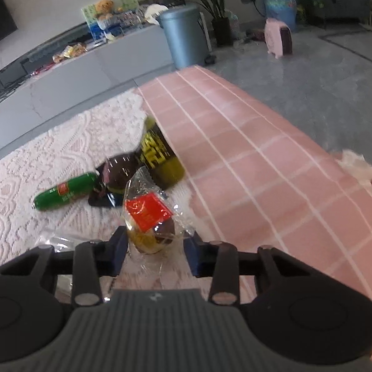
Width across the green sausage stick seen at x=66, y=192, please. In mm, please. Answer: 23 mm
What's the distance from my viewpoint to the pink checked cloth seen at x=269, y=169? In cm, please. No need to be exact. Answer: 19 cm
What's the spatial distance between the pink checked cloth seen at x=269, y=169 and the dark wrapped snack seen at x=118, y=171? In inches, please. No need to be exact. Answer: 5 in
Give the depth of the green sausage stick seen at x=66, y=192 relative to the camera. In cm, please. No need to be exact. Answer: 23 cm
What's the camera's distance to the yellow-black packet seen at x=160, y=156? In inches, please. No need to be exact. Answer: 8 in
